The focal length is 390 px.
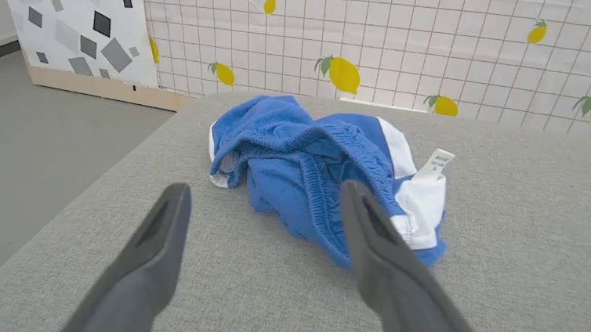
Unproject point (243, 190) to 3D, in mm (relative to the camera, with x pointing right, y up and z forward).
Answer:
(-47, -21, 341)

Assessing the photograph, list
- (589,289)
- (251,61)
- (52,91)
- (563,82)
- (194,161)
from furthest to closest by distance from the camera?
1. (52,91)
2. (251,61)
3. (563,82)
4. (194,161)
5. (589,289)

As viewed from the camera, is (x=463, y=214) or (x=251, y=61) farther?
(x=251, y=61)

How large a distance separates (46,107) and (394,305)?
1447 millimetres

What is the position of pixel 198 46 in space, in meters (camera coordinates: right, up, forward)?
(-0.274, 0.338, 1.063)

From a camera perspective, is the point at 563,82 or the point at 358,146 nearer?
the point at 358,146

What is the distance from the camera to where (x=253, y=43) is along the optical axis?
1.018 meters

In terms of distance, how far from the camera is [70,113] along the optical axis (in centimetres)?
120.3

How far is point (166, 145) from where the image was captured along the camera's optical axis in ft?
1.359

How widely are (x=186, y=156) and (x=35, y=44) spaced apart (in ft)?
3.885

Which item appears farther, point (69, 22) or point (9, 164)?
point (69, 22)

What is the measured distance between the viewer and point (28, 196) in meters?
0.869

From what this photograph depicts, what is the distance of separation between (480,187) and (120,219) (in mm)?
309

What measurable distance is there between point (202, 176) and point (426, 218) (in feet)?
0.658

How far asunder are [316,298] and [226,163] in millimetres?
142

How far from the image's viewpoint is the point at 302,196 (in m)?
0.275

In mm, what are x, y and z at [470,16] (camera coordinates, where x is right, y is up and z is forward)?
(370, 321, 866)

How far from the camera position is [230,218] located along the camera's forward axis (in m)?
0.311

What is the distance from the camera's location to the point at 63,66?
4.023 ft

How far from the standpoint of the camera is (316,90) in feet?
3.410

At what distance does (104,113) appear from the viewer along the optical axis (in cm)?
121.2

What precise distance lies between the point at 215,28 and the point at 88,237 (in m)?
0.848

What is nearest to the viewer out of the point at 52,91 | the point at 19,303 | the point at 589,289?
the point at 19,303
